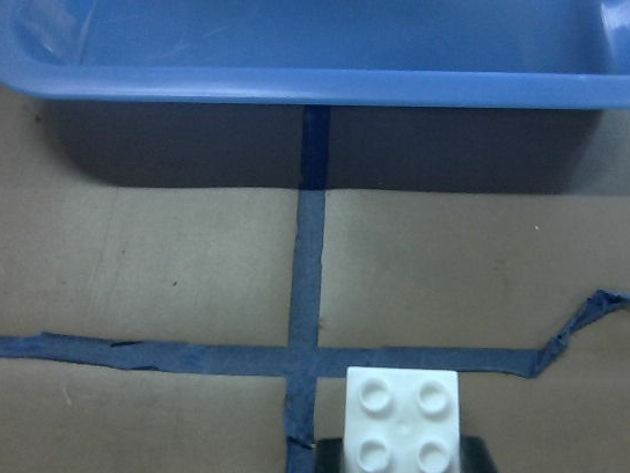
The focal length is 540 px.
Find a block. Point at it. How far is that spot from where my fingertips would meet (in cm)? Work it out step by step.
Where the fingertips would meet: at (399, 472), depth ~ 16.0 cm
Block: at (400, 439), depth ~ 14.2 cm
Forward = object depth - fingertip depth = 14.2 - 16.0 = -1.8 cm
Right of the fingertips ~ -0.1 cm
Down from the fingertips ~ -1.5 cm
Total distance = sqrt(forward**2 + right**2 + down**2) = sqrt((-1.8)**2 + (-0.1)**2 + (-1.5)**2) = 2.3 cm
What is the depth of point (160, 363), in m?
0.18
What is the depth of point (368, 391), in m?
0.15
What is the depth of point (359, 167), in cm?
20.6
